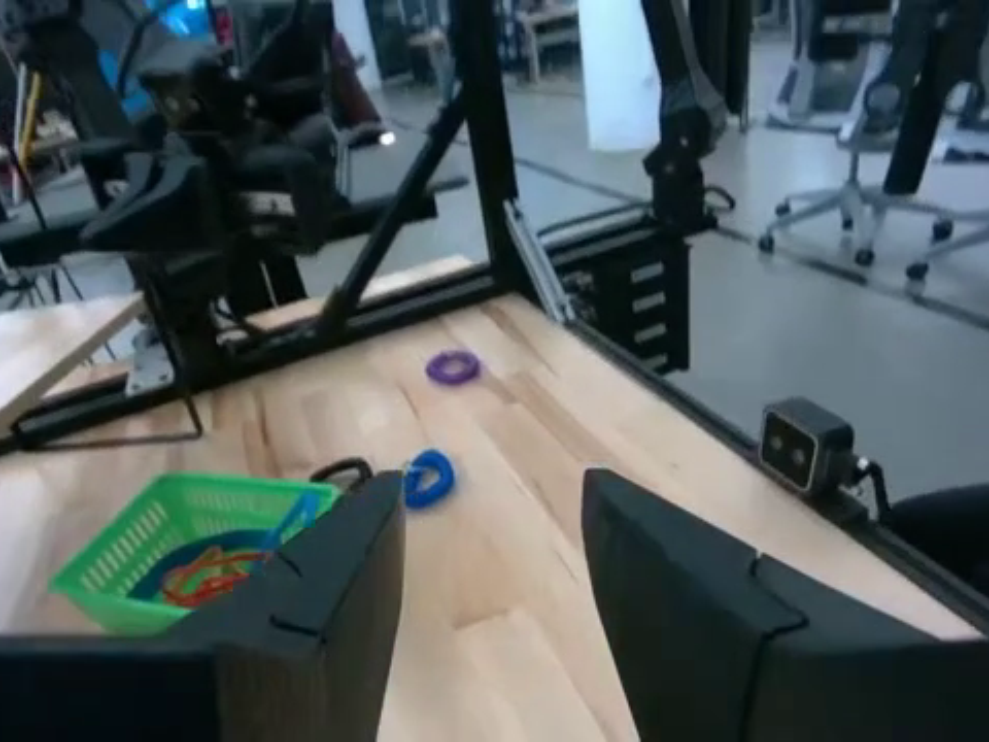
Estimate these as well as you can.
forward reach from the fingertips to the green basket at (194, 506)	324 mm
tool-frame up/down offset to the green basket at (194, 506)	196 mm down
lateral move to align with the green basket at (194, 506)	186 mm to the left
